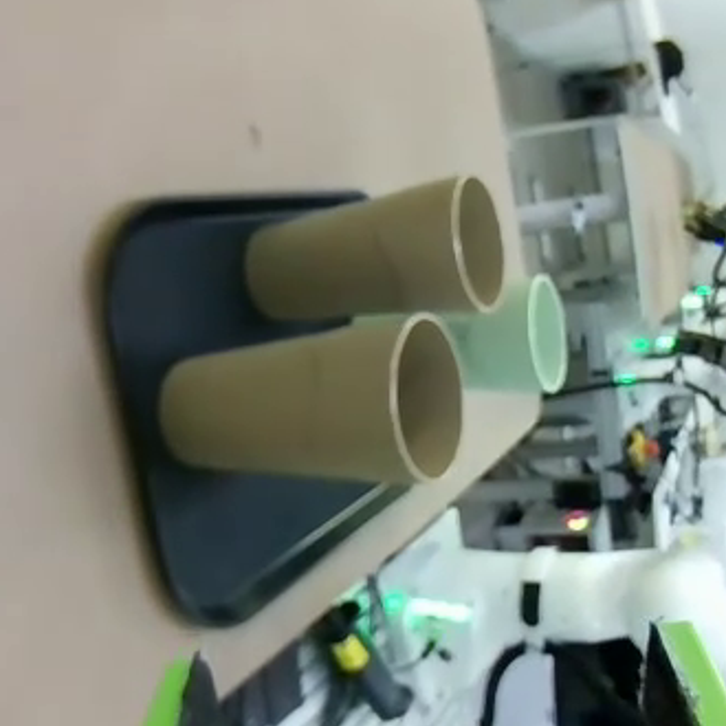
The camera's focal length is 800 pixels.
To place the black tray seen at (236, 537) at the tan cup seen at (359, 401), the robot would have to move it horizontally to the right in the image.
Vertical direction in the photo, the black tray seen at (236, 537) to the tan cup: up.
